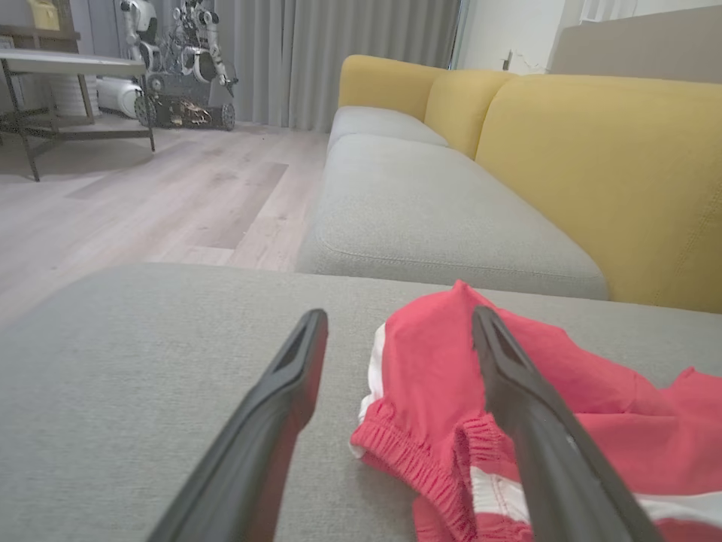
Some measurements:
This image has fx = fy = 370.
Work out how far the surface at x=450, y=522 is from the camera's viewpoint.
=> 16.6 cm.
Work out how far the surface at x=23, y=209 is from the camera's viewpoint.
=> 137.1 cm.
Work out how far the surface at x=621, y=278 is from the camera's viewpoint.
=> 65.2 cm.
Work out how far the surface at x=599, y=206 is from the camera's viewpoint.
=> 73.2 cm.
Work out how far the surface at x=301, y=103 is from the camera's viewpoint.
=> 354.2 cm.
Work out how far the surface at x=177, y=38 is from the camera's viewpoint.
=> 294.9 cm.
